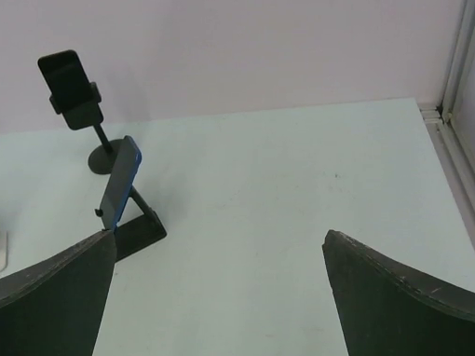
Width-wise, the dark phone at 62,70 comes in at 2.8 in.
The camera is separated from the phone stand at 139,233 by 24.4 in.
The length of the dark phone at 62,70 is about 5.5 in.
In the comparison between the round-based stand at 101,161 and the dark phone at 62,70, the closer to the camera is the dark phone.
